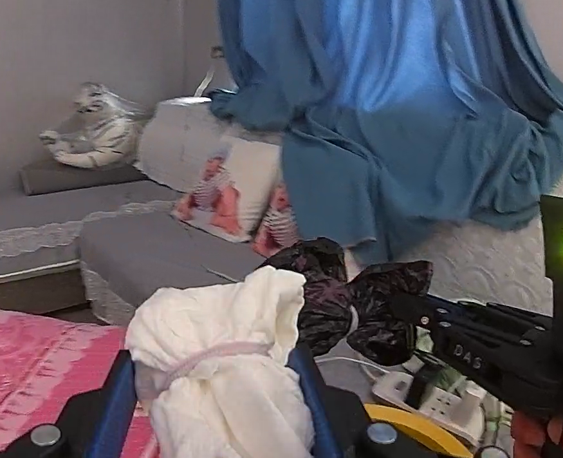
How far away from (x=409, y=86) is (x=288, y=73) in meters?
0.450

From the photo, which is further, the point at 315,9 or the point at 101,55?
the point at 101,55

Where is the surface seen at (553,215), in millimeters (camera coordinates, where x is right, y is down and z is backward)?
(134, -9, -161)

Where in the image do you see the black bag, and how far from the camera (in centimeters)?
(348, 301), 27.6 centimeters

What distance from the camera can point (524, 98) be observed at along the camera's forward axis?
3.352 feet

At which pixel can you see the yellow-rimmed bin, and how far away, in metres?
[426,429], 0.399 metres

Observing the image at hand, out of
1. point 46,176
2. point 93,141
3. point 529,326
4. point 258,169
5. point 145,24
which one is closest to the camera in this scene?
point 529,326

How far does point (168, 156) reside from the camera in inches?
79.73

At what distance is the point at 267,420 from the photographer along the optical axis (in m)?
0.091

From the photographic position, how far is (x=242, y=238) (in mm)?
1304

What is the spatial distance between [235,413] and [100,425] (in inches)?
1.39

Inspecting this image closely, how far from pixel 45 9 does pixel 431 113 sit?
7.186 ft

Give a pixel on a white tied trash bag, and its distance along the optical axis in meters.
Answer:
(230, 402), 0.095 meters

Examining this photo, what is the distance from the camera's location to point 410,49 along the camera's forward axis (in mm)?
1199

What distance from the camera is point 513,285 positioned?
2.830ft

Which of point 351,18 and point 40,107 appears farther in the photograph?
point 40,107

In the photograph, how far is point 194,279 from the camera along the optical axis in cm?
99.0

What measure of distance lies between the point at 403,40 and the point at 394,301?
1.202 m

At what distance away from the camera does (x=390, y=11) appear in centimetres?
119.9

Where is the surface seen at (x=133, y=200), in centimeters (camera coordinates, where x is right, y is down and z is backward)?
(-68.0, -13.8, -174.6)
